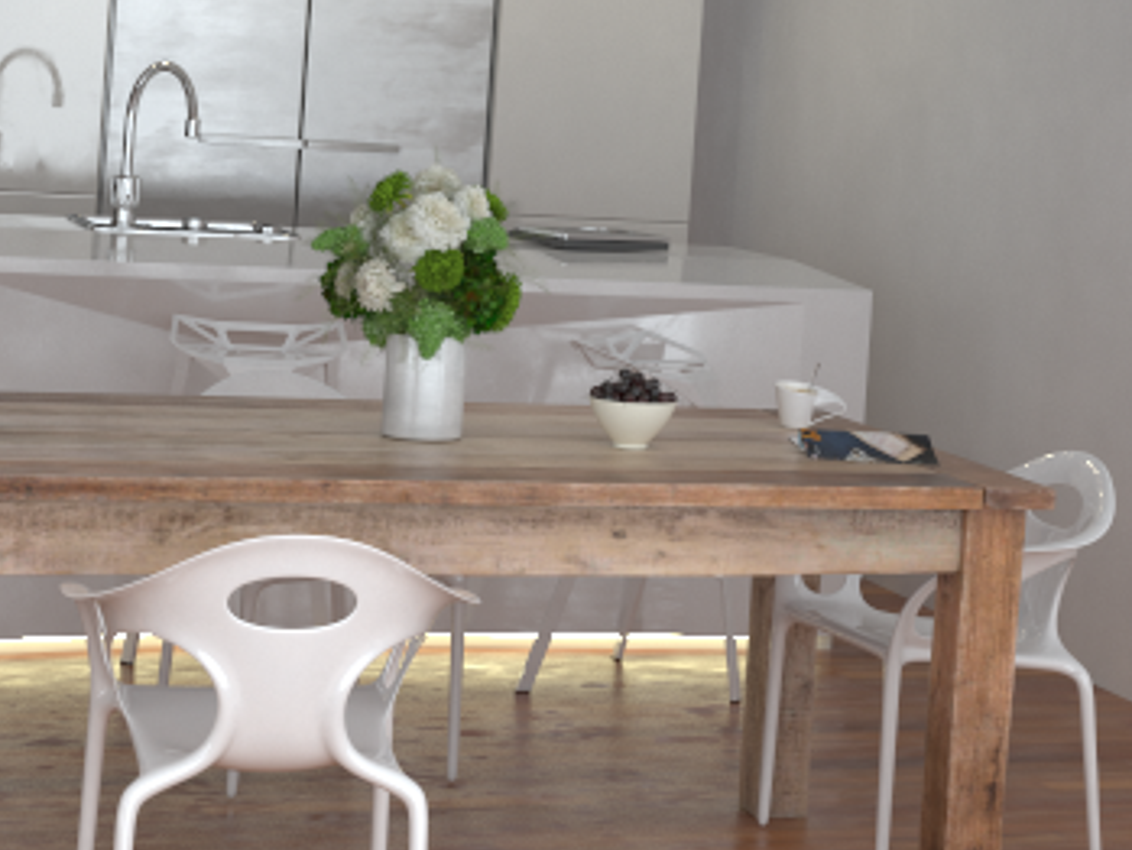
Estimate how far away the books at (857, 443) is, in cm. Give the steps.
Edges: (795, 439), (936, 451)
True size ≈ 23.9 cm
Size in pixels = √((936 − 795)² + (451 − 439)²) = 142 px
Focal length ≈ 2880 px
Distance = focal length × true size / size in pixels = 2880 × 23.9 / 142 = 484.7 cm
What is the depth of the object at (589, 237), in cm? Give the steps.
Edges: (515, 238), (668, 239)
True size ≈ 38.7 cm
Size in pixels = √((668 − 515)² + (239 − 238)²) = 153 px
Distance = focal length × true size / size in pixels = 2880 × 38.7 / 153 = 728.5 cm
